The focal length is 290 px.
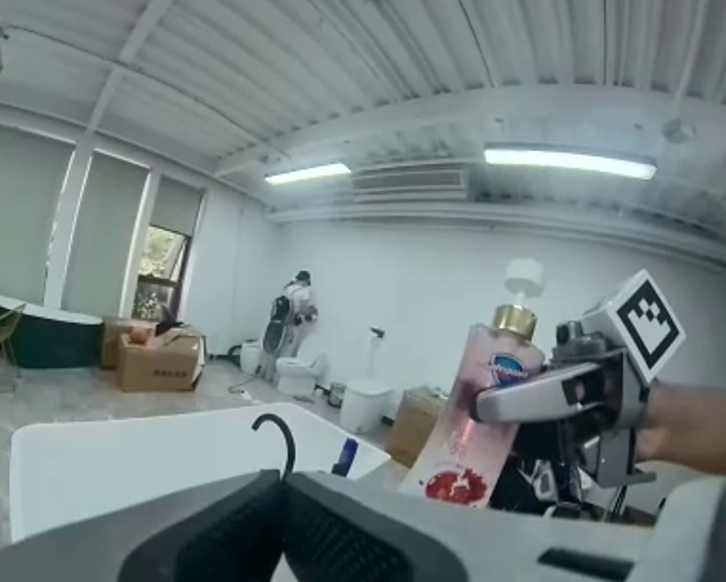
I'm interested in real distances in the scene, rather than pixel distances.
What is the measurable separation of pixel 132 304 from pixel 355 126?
3.615 m

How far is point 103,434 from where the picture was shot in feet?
2.429

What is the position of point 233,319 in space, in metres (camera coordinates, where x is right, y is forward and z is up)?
(-2.217, 4.580, -0.466)

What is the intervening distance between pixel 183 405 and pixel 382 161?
337.9 cm

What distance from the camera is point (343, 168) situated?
2.991m

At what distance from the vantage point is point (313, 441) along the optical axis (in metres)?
1.457

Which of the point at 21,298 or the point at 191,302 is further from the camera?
the point at 191,302

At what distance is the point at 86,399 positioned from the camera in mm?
1614

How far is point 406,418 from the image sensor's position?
8.321 feet

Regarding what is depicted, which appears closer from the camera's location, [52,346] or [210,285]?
[52,346]

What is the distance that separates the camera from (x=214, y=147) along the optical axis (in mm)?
3395

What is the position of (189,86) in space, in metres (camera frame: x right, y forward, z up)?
(-1.465, 2.112, 1.996)

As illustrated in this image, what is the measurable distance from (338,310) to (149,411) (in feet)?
9.515

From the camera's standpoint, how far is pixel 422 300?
375.5cm

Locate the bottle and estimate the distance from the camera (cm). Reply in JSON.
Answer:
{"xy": [467, 439], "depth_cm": 21.0}

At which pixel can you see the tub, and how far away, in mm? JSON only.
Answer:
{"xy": [151, 453], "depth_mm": 902}

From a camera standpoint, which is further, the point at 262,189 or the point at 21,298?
the point at 262,189

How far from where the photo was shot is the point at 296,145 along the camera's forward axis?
287.7 cm

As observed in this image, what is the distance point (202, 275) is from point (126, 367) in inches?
88.18
